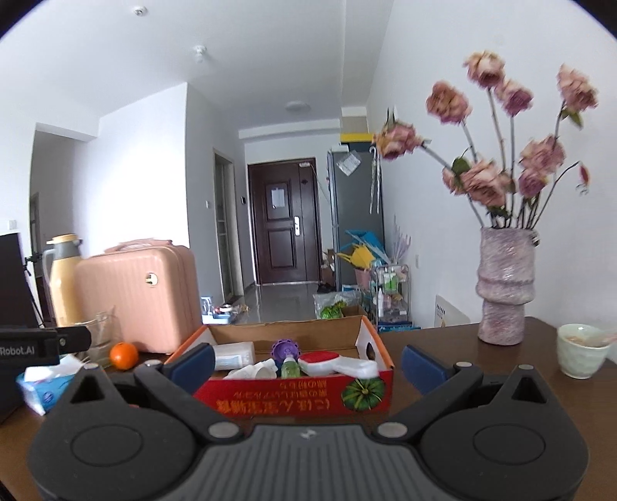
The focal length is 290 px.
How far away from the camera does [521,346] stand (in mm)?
464

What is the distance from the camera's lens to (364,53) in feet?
6.469

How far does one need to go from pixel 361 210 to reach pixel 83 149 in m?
3.600

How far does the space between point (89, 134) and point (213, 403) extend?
3770 mm

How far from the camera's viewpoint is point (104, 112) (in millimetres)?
2405

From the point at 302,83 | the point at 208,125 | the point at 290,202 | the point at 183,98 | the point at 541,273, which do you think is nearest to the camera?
the point at 541,273

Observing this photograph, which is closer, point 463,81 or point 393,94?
point 463,81

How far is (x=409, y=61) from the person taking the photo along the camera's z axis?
4.341 feet

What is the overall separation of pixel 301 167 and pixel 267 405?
4.638 m

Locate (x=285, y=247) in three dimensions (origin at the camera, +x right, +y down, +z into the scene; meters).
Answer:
(-0.394, -0.514, 4.808)

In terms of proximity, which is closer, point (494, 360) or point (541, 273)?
point (494, 360)

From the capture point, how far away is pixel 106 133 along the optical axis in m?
2.488

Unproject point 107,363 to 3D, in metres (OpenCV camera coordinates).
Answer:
(-0.439, 0.185, 0.493)

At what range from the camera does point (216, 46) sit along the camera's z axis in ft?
5.978

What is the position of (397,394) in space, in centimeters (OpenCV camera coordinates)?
(13.3, 17.5, 39.4)

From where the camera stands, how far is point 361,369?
0.971 feet

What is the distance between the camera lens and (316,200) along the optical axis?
15.188 feet

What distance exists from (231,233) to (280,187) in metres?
1.236

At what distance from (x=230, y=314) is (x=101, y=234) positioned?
185.9 centimetres

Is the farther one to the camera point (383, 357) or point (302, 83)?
point (302, 83)

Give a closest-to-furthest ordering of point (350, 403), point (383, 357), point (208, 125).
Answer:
1. point (350, 403)
2. point (383, 357)
3. point (208, 125)

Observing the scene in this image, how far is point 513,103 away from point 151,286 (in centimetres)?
72.3

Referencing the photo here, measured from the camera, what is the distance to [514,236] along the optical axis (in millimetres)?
432
